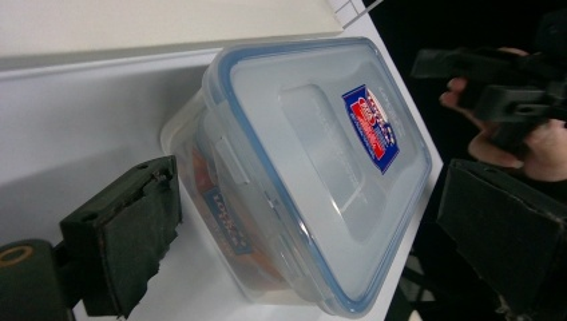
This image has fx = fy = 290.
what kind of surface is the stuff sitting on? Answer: it's on a plain white surface.
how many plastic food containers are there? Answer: just one
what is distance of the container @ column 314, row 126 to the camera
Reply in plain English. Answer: The estimated depth of the container @ column 314, row 126 from the camera is 14.1 centimetres.
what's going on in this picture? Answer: a clear plastic food container with a blue-edged lid sits between the dark jaws of a gripper, with a hand holding something black in the background.
